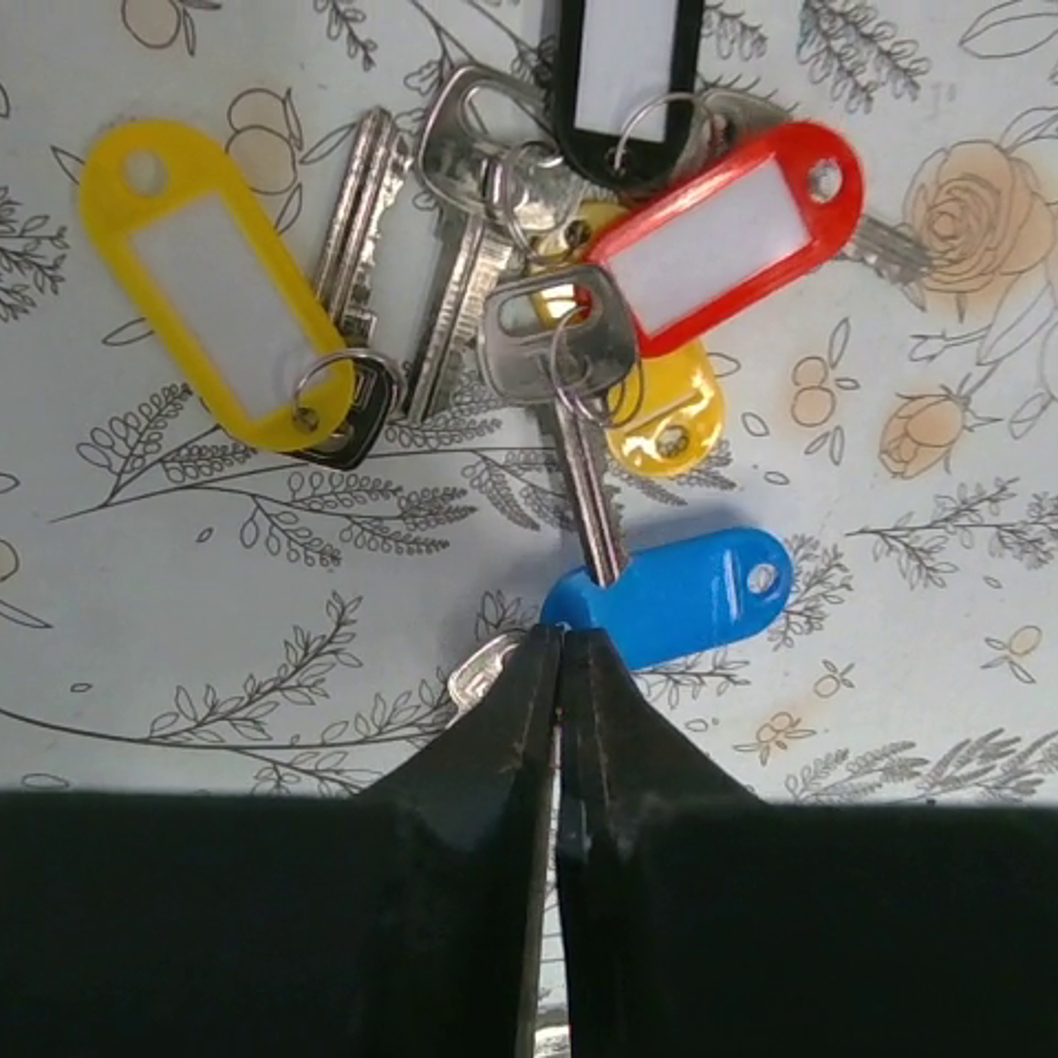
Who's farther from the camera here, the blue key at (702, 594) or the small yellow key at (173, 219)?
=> the blue key
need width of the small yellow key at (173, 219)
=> approx. 21 mm
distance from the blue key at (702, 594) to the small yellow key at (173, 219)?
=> approx. 103 mm
